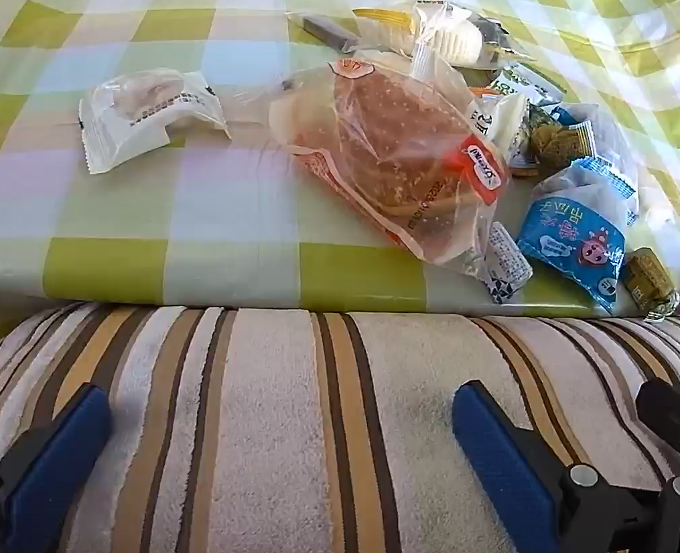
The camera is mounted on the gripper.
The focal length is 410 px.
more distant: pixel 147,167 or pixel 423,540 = Pixel 147,167.
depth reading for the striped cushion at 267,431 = 9.9 centimetres.
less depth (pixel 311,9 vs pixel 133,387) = Pixel 133,387.
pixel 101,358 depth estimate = 11.9 centimetres.
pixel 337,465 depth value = 9.3 centimetres.
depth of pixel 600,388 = 13.1 centimetres.
